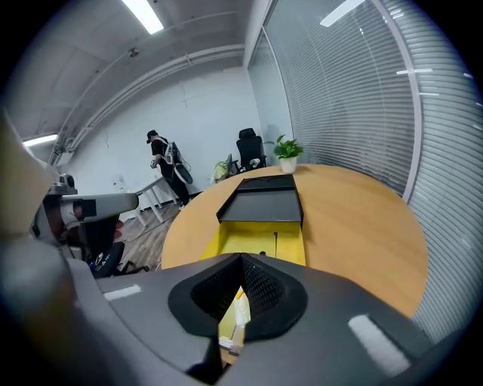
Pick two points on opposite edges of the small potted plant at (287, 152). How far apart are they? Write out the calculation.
True size ≈ 17.5 cm
Endpoints: (281, 168), (292, 140)
Size in pixels = √((292 − 281)² + (168 − 140)²) = 30 px
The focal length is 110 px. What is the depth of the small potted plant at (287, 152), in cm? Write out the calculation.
Depth = focal length × true size / size in pixels = 110 × 17.5 / 30 = 64.2 cm
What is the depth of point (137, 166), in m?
2.179
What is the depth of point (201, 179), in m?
2.568
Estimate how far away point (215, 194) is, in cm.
61.8
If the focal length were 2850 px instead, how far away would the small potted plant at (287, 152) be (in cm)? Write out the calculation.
Depth = focal length × true size / size in pixels = 2850 × 17.5 / 30 = 1662.5 cm
